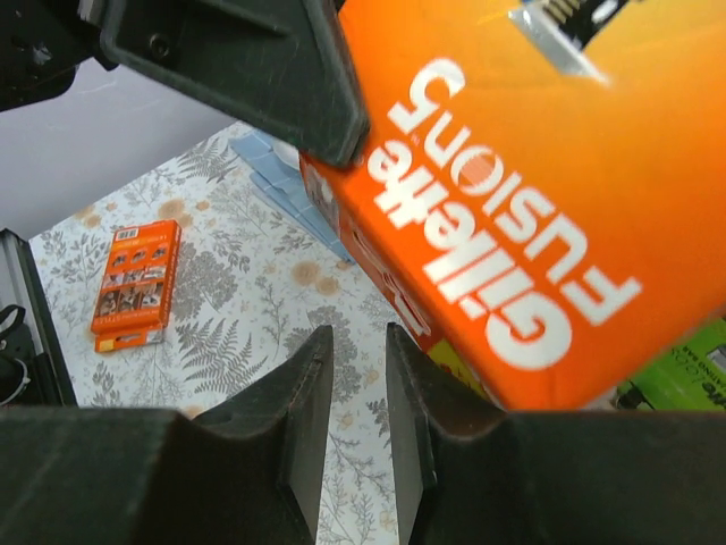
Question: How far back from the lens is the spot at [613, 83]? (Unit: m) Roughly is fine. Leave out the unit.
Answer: 0.09

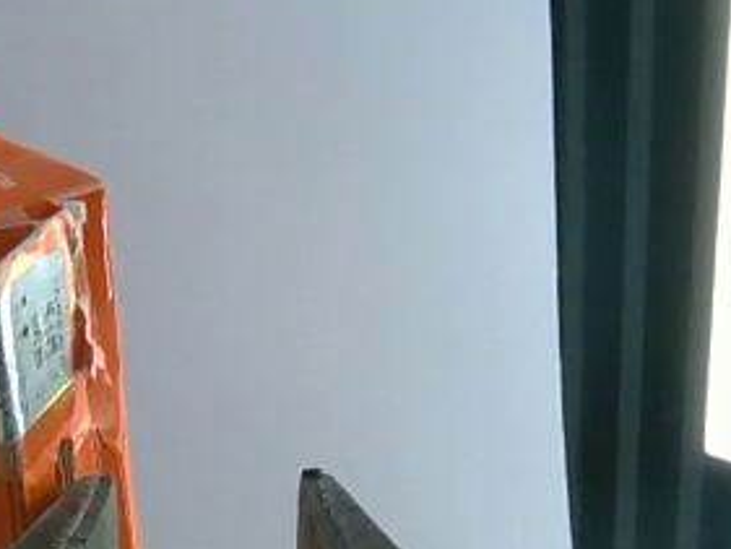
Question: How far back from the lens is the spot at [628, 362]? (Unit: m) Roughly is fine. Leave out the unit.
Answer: 2.22

